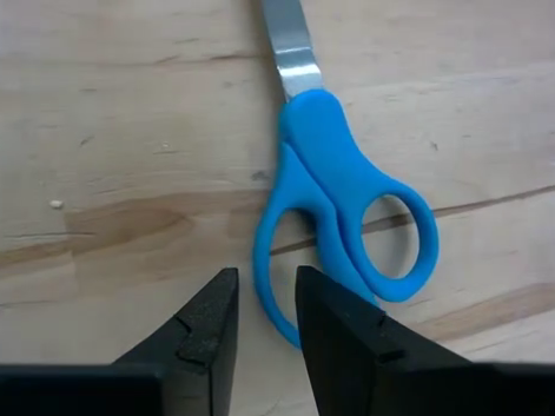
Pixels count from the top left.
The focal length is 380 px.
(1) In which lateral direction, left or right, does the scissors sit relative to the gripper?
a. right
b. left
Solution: a. right
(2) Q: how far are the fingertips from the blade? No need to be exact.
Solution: 2in
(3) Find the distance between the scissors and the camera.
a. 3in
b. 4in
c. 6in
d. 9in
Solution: b. 4in
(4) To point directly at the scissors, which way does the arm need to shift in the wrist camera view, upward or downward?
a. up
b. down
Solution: a. up
